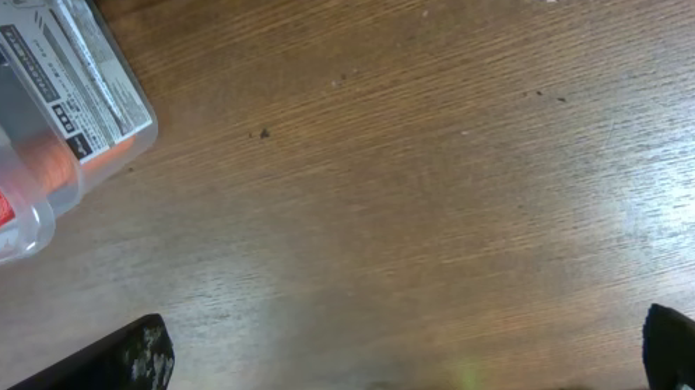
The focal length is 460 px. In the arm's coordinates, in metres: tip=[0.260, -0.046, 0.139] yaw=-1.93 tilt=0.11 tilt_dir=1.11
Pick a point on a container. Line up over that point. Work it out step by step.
Container: pixel (49, 113)
Going straight down, the gripper lands at: (423, 124)
Error right in the picture ≈ -0.146 m
Error up in the picture ≈ 0.019 m
Picture right, in the arm's axes = (cos(yaw), sin(yaw)) = (cos(-1.93), sin(-1.93)) = (-0.352, -0.936)
Picture up, in the arm's axes = (-sin(yaw), cos(yaw)) = (0.936, -0.352)
Move = error right · picture right + error up · picture up = -0.146 · (-0.352, -0.936) + 0.019 · (0.936, -0.352) = (0.069, 0.130) m
Target = tip + move = (0.260, -0.046) + (0.069, 0.130) = (0.329, 0.084) m
Distance to move = √(0.069² + 0.130²) = 0.147 m
Lined up to begin with (within 0.02 m)? 0.147 ≥ 0.02, so no
